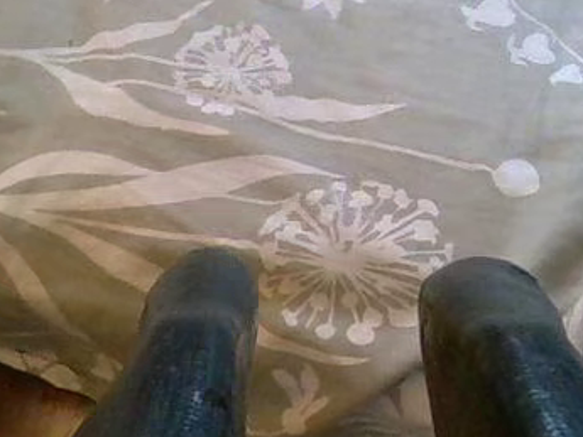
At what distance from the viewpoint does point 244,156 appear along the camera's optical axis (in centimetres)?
31.2

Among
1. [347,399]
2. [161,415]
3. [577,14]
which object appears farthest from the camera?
[577,14]

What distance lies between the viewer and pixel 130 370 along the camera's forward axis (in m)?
0.069

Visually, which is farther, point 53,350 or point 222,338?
point 53,350

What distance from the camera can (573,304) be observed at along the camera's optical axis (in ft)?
0.920

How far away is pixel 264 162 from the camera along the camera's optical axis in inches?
12.21

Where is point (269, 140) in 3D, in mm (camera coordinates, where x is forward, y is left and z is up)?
(314, 10, 35)

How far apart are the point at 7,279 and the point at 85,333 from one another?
45mm

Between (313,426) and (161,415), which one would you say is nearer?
(161,415)

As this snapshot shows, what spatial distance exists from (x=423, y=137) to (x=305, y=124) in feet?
0.179

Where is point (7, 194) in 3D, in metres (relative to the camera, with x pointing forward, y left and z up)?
(0.320, 0.135, 0.011)

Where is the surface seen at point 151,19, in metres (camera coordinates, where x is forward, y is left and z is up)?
(0.345, 0.071, 0.100)

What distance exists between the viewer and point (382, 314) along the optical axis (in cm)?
29.2

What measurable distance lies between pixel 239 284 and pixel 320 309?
20.6 centimetres

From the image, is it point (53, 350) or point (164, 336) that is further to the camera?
point (53, 350)

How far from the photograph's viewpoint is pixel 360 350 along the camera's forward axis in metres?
0.290

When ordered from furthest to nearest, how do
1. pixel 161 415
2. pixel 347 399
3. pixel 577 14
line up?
pixel 577 14 > pixel 347 399 > pixel 161 415

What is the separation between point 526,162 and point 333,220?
9.0 centimetres

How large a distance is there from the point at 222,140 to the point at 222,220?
3.8 cm

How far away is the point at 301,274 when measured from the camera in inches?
11.65

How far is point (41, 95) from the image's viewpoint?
332mm

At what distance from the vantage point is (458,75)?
0.324m

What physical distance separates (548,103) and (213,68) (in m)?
0.158
